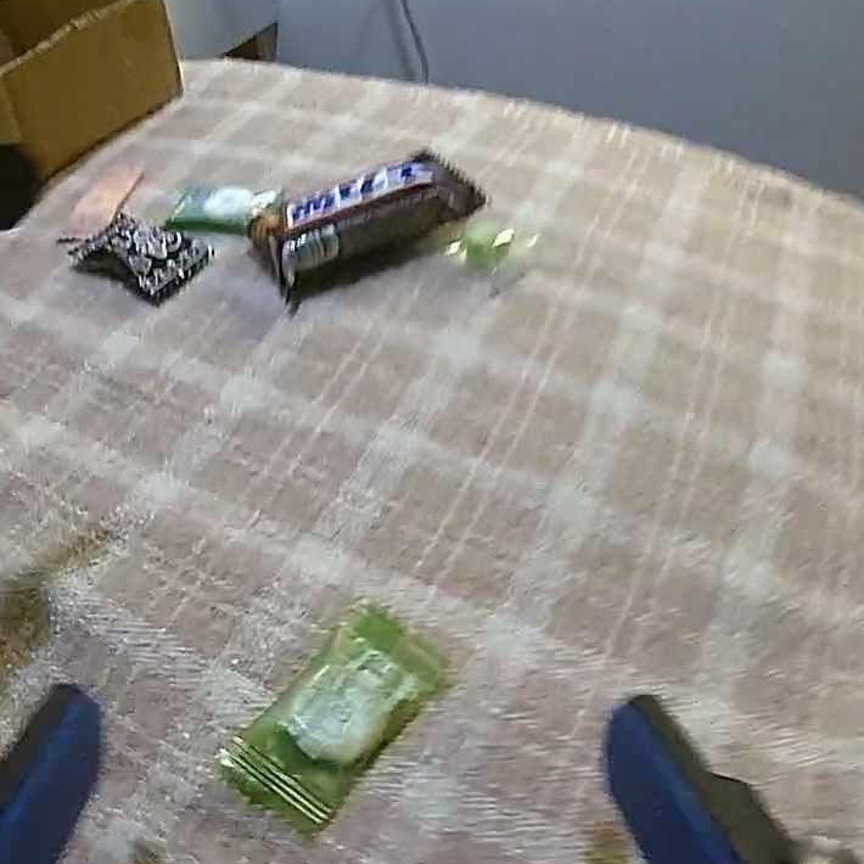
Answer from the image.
Query: For someone facing the lens head-on, which arm, right or left, would have to reach across their body to touch the box located at x=73, y=57?
Result: Left
Query: Rotating the image by a half turn, which half holds the box located at x=73, y=57, right or left?
Result: Right
